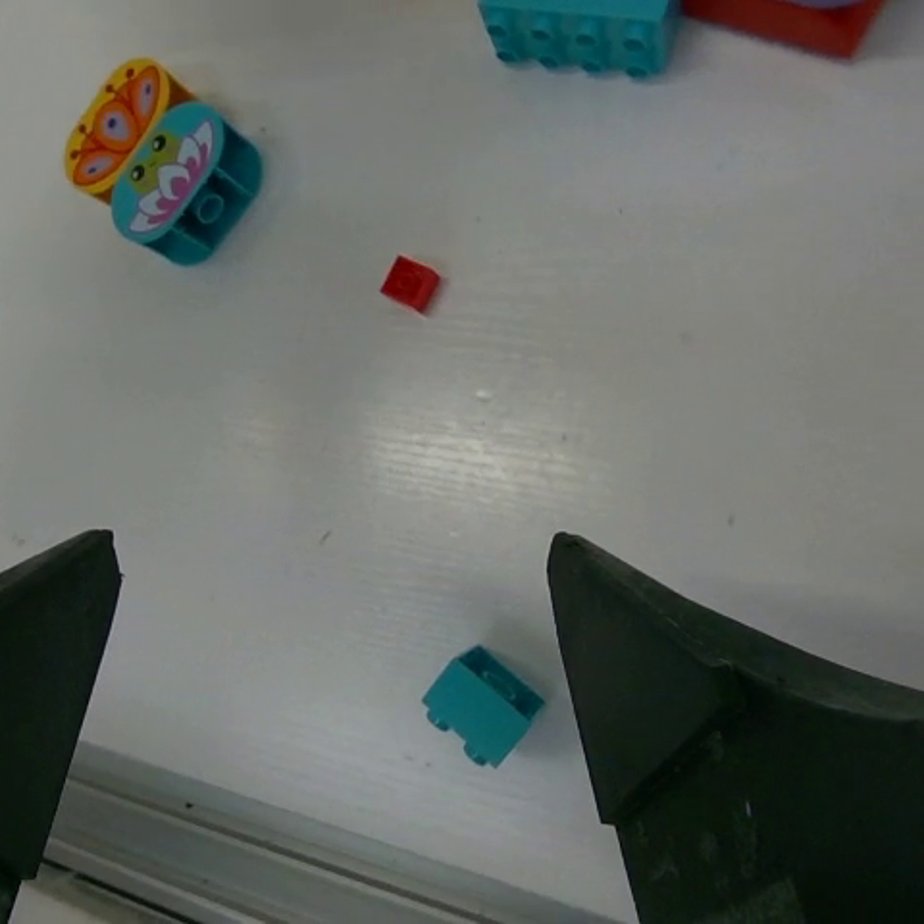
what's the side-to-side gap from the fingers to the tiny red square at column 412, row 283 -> Approximately 2.5 cm right.
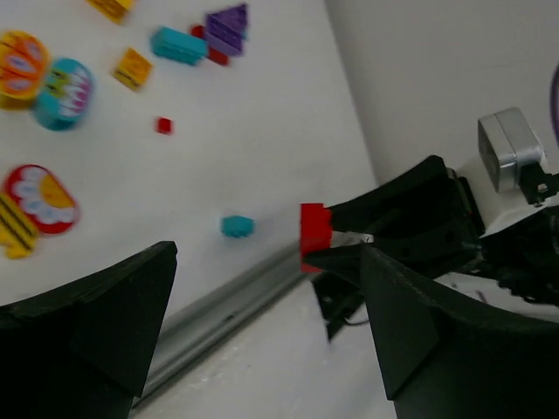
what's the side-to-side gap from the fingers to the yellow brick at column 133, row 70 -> Approximately 15.6 cm left.
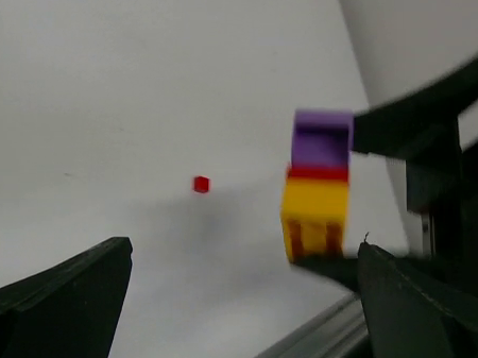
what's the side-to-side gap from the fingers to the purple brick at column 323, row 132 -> Approximately 4.0 cm right.
